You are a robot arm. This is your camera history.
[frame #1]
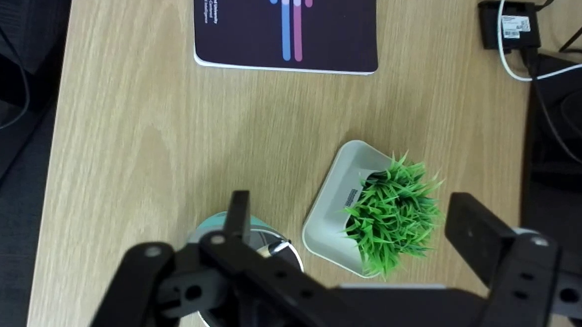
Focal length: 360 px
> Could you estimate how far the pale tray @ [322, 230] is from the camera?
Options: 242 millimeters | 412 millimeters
412 millimeters
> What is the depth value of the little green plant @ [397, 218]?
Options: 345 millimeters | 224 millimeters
345 millimeters
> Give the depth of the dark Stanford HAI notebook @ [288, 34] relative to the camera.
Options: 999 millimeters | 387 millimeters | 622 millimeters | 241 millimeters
387 millimeters
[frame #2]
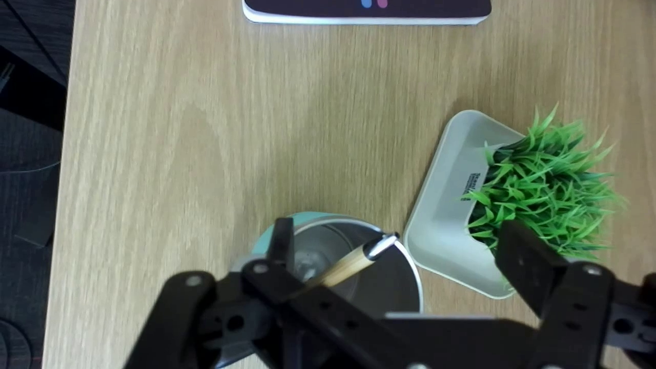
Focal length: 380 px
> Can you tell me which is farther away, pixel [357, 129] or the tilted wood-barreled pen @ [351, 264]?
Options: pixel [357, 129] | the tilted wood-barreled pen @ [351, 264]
pixel [357, 129]
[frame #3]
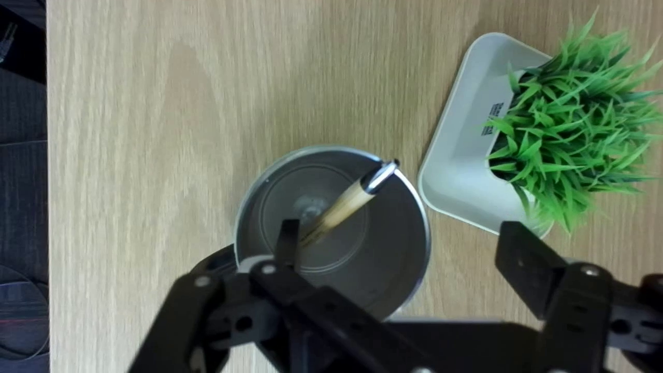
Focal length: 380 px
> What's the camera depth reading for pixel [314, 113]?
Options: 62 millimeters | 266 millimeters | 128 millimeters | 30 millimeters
266 millimeters
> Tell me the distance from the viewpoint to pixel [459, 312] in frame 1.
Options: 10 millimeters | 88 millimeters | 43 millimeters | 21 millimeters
88 millimeters
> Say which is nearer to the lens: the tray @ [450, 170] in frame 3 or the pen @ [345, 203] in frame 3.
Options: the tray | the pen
the pen
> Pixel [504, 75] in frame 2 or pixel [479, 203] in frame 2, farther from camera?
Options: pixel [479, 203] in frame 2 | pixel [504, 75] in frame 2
pixel [504, 75] in frame 2
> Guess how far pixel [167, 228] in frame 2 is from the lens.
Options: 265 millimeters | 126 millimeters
265 millimeters
